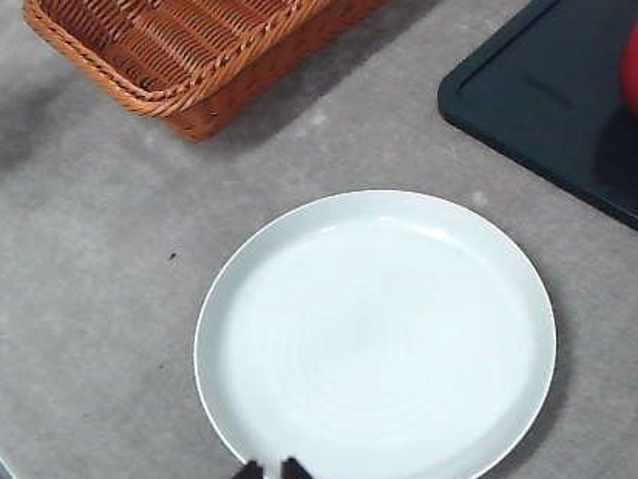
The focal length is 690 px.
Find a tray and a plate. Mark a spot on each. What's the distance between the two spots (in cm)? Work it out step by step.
Tray: at (536, 93), depth ≈ 43.5 cm
Plate: at (374, 332), depth ≈ 37.8 cm
Difference in the image plane ≈ 18.4 cm
Depth difference = 43.5 − 37.8 = 5.7 cm
Total distance = √(difference in the image plane² + depth difference²) = √(18.4² + 5.7²) = 19.3 cm
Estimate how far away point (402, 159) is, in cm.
43.6
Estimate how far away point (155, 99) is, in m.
0.417
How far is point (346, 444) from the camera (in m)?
0.351
